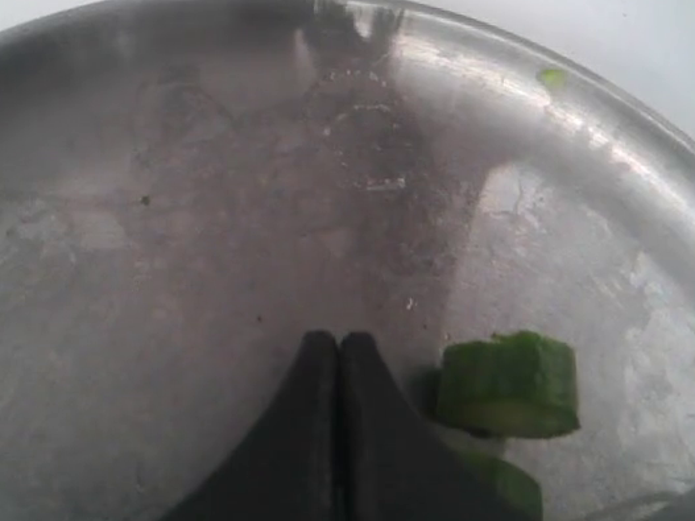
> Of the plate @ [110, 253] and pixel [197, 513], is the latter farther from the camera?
No
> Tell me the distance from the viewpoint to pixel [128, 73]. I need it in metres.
0.144
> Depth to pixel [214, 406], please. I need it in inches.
5.1
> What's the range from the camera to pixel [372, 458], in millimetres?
79
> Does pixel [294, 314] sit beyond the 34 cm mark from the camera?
No
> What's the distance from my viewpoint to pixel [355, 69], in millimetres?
163
